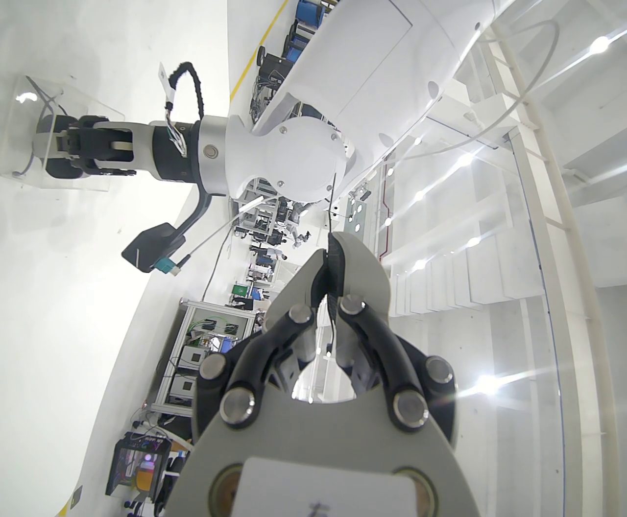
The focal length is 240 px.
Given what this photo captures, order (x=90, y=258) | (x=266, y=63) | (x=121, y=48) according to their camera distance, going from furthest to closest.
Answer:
1. (x=266, y=63)
2. (x=90, y=258)
3. (x=121, y=48)

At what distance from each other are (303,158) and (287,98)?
0.055 metres

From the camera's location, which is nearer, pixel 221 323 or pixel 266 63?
pixel 221 323

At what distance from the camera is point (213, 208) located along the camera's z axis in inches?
127.31

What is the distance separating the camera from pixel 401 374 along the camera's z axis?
64 millimetres

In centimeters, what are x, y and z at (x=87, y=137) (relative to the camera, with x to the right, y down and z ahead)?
(-19.1, -9.0, 17.2)

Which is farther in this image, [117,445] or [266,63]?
[266,63]

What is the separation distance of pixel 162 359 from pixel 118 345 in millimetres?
3092

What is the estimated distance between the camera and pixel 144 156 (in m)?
0.191

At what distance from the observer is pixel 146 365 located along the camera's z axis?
2.354 meters

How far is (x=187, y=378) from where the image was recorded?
2.880 metres

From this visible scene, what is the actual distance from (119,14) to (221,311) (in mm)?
3309

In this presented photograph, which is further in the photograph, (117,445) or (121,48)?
(117,445)

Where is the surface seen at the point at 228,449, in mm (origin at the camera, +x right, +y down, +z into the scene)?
(-22, 46, 51)

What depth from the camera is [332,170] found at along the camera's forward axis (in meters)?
0.213

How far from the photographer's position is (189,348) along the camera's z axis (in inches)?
115.41

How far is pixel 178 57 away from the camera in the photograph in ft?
1.239

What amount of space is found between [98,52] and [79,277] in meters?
0.288

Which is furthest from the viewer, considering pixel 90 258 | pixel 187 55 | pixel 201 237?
pixel 201 237

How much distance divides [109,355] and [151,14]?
582 millimetres

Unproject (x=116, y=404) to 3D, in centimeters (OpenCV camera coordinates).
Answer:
(-178.4, 134.9, 183.5)

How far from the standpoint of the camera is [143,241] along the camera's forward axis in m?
0.226

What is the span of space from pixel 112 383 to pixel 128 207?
2.208 meters
